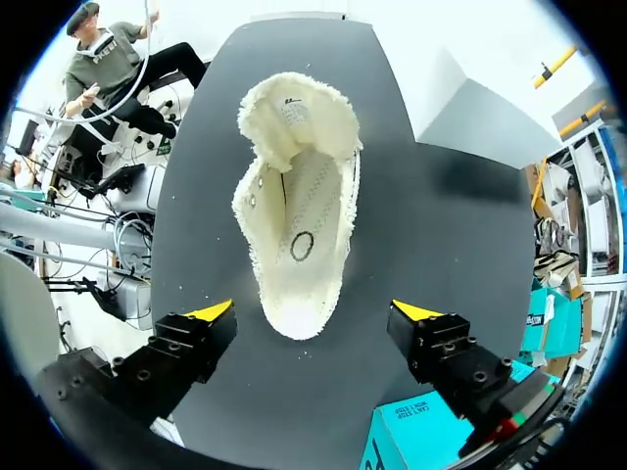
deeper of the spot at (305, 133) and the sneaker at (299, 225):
the sneaker at (299, 225)
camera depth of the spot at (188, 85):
1.104 metres
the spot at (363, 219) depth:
0.238 metres
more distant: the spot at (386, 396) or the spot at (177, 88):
the spot at (177, 88)
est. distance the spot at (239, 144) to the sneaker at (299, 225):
0.143 metres
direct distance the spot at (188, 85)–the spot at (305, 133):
1.764 metres
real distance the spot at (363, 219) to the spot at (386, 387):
0.229 metres
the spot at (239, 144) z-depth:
0.249 metres
